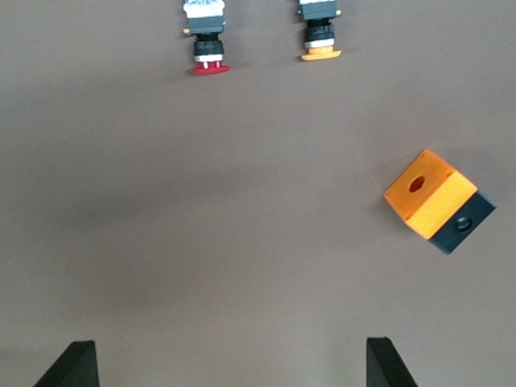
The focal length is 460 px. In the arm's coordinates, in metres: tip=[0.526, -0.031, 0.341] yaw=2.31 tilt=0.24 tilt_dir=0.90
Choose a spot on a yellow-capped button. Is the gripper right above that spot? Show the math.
Yellow-capped button: at (318, 14)
Where the gripper would land: (234, 125)
Gap right in the image ≈ 0.082 m
Gap up in the image ≈ 0.111 m
Image right, in the arm's axes = (cos(yaw), sin(yaw)) = (cos(2.31), sin(2.31)) = (-0.674, 0.739)
Image up, in the arm's axes = (-sin(yaw), cos(yaw)) = (-0.739, -0.674)
Move = gap right · image right + gap up · image up = 0.082 · (-0.674, 0.739) + 0.111 · (-0.739, -0.674) = (-0.137, -0.014) m
Target = tip + move = (0.526, -0.031) + (-0.137, -0.014) = (0.389, -0.045) m
Length of the move = √((-0.137)² + (-0.014)²) = 0.138 m
Lined up (within 0.02 m)? 0.138 ≥ 0.02, so no
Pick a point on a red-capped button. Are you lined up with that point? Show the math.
Red-capped button: at (202, 32)
Where the gripper would land: (234, 125)
Gap right in the image ≈ -0.026 m
Gap up in the image ≈ 0.096 m
Image right, in the arm's axes = (cos(yaw), sin(yaw)) = (cos(2.31), sin(2.31)) = (-0.674, 0.739)
Image up, in the arm's axes = (-sin(yaw), cos(yaw)) = (-0.739, -0.674)
Move = gap right · image right + gap up · image up = -0.026 · (-0.674, 0.739) + 0.096 · (-0.739, -0.674) = (-0.053, -0.084) m
Target = tip + move = (0.526, -0.031) + (-0.053, -0.084) = (0.473, -0.115) m
Length of the move = √((-0.053)² + (-0.084)²) = 0.099 m
Lined up (within 0.02 m)? 0.099 ≥ 0.02, so no
